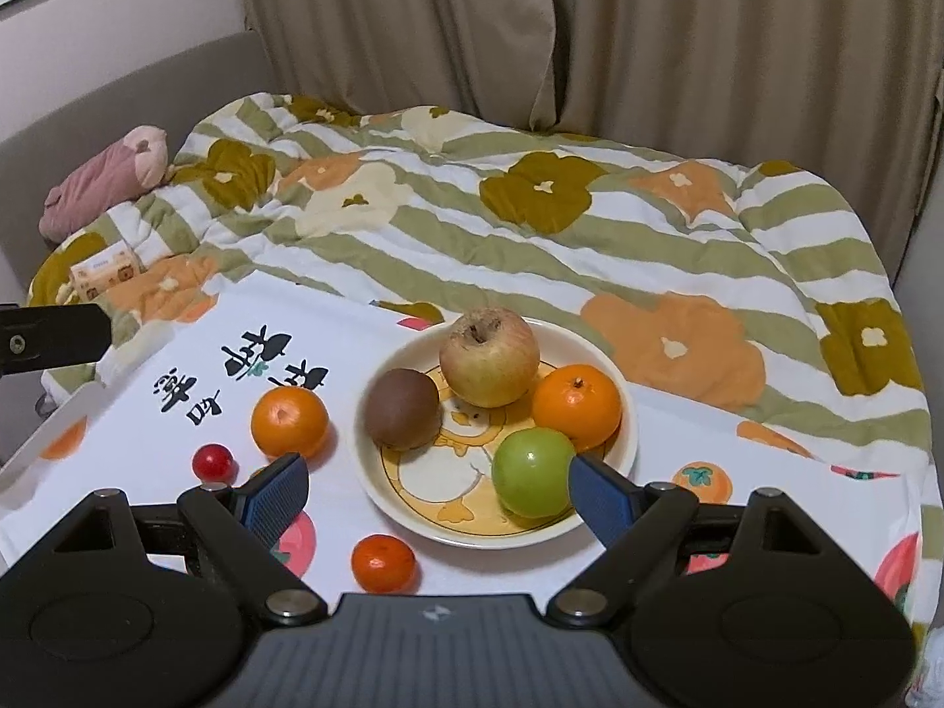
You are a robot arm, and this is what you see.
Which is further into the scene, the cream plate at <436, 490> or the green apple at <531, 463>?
Looks like the cream plate.
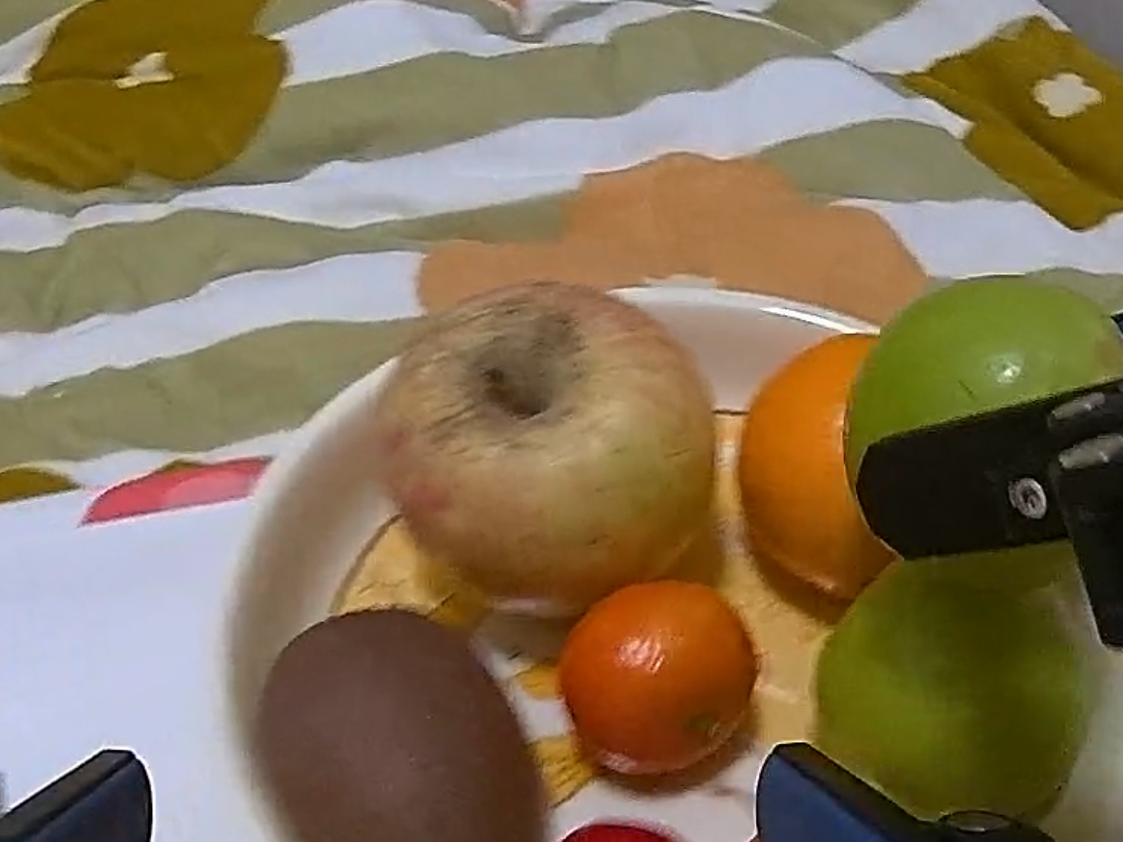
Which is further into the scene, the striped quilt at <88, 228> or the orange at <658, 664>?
Looks like the striped quilt.
